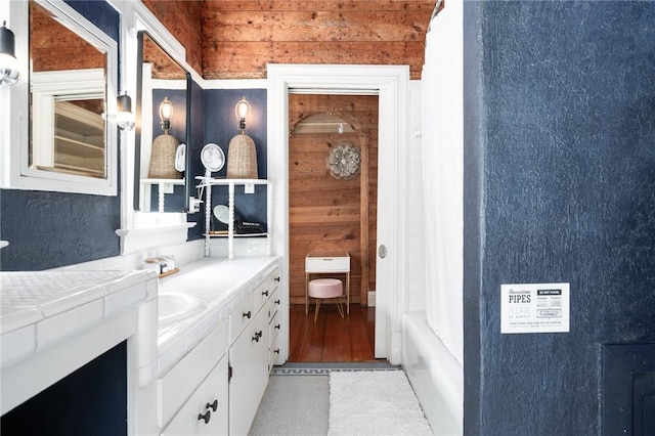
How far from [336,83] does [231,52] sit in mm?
871

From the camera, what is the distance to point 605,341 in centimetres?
92

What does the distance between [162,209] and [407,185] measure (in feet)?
5.89

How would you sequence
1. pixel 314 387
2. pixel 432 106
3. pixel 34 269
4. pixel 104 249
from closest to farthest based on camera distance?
pixel 34 269, pixel 104 249, pixel 432 106, pixel 314 387

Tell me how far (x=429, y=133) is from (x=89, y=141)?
1.69 m

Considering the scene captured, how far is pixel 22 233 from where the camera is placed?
113 cm

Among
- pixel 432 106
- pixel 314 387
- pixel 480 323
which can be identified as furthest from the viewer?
pixel 314 387

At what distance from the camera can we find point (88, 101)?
1.38m

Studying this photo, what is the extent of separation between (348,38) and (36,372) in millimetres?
2949

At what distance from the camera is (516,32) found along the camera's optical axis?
0.91 m

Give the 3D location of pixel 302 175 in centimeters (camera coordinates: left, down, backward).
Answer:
(33, -56, -470)

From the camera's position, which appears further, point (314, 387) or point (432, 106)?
point (314, 387)

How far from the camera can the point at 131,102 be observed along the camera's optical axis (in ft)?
5.38

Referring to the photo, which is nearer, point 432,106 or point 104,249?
point 104,249

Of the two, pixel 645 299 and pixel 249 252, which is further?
pixel 249 252

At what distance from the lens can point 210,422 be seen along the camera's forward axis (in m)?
1.28

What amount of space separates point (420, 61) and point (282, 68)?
3.62 feet

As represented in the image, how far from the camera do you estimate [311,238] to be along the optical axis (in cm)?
471

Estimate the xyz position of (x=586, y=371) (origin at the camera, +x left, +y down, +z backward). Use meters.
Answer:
(-0.67, 0.40, -0.92)

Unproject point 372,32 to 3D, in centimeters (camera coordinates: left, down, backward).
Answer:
(-36, -149, -285)

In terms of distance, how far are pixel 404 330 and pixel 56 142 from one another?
238 centimetres

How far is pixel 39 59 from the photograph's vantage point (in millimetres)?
1144

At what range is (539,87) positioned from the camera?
91 centimetres
